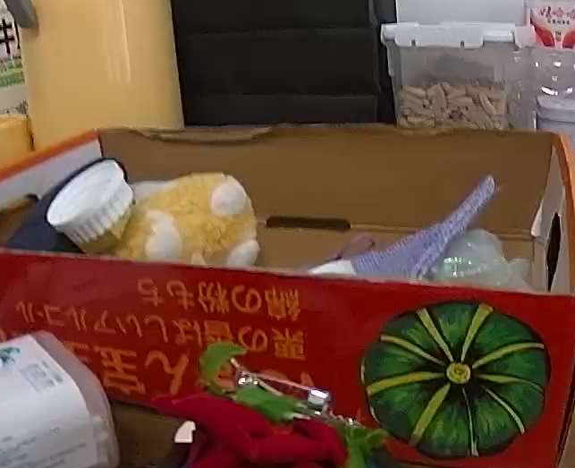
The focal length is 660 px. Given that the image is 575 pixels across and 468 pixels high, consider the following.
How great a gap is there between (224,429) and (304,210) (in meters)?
0.326

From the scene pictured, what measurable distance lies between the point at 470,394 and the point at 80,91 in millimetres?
435

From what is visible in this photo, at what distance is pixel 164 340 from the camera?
0.757 feet

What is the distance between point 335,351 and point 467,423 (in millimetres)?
49

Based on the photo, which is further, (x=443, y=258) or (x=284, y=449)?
(x=443, y=258)

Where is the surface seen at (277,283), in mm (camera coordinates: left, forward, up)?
(3, 205, -15)

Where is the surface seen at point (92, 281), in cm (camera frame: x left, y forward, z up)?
(7.0, 23.1, -1.6)

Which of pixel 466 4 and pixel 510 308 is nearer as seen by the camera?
pixel 510 308

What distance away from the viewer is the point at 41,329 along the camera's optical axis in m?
0.252

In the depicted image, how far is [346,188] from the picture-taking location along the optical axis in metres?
0.430

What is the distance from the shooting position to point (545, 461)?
19.7cm

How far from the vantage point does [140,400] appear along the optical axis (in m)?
0.250

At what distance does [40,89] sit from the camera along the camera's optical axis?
1.758 ft

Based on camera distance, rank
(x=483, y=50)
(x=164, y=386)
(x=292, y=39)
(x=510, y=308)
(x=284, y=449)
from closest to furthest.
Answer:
(x=284, y=449) → (x=510, y=308) → (x=164, y=386) → (x=483, y=50) → (x=292, y=39)

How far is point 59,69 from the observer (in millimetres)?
522

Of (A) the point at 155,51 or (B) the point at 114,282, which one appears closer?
(B) the point at 114,282

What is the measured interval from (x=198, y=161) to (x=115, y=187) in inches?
6.76

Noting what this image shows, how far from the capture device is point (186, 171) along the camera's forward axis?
468 mm

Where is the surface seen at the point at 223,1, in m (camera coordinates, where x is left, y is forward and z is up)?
(0.061, 0.616, 0.226)

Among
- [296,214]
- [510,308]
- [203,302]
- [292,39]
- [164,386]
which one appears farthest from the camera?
[292,39]

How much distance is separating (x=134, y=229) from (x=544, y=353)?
0.659 ft

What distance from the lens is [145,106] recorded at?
55.1 cm
